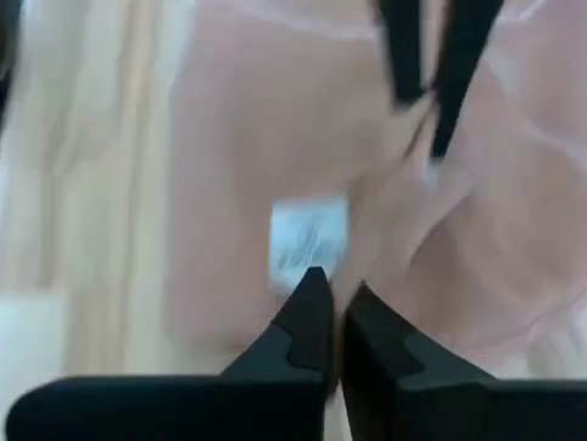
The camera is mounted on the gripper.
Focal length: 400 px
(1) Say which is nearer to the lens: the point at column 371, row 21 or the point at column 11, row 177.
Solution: point at column 11, row 177
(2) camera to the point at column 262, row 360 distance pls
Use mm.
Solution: 61
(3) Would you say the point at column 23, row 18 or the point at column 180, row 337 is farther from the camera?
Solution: point at column 23, row 18
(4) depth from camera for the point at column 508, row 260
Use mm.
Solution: 187
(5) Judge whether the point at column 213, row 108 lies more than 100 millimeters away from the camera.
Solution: Yes.
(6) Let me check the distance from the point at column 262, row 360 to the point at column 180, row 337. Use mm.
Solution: 108
